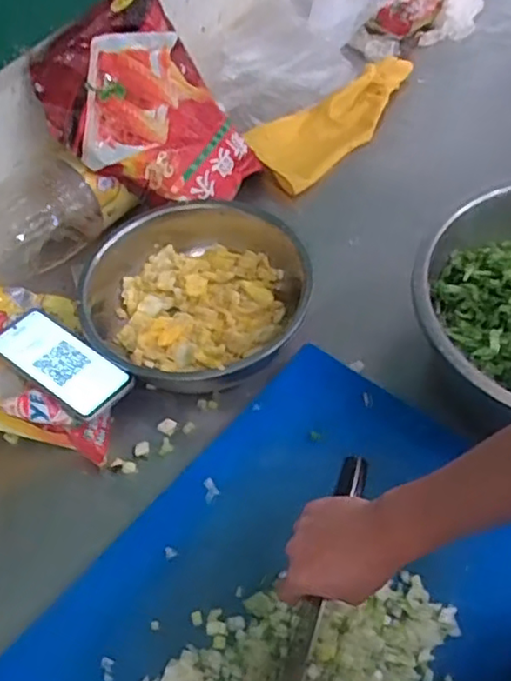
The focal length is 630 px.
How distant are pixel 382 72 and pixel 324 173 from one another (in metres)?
0.214

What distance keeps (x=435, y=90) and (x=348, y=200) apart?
0.266 m

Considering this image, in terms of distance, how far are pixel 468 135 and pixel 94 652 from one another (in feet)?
2.797

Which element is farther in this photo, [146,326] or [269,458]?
[146,326]

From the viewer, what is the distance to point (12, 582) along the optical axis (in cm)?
59.7

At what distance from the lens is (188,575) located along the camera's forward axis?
22.85 inches

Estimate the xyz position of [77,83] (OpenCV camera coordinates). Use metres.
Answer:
(-0.213, -0.307, 0.770)

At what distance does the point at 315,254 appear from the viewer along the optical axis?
0.842 meters

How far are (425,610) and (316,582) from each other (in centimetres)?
14.4

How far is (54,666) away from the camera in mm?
538

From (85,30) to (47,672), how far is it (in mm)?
704

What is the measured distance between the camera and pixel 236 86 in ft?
2.907

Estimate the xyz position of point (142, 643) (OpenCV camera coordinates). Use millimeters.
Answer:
(-102, 273, 548)

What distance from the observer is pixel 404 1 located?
1.054 metres

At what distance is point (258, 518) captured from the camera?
2.021 feet

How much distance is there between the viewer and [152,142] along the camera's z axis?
784 millimetres

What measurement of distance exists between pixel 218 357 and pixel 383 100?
1.672 feet

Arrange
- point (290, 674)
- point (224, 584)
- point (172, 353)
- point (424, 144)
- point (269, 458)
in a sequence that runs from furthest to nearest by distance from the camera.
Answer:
point (424, 144) → point (172, 353) → point (269, 458) → point (224, 584) → point (290, 674)

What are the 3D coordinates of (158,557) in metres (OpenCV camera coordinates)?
(-0.094, 0.209, 0.592)

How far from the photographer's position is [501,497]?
0.396 metres

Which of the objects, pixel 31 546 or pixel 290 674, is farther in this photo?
pixel 31 546

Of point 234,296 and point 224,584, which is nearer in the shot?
point 224,584

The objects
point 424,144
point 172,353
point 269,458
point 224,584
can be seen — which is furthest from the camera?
point 424,144
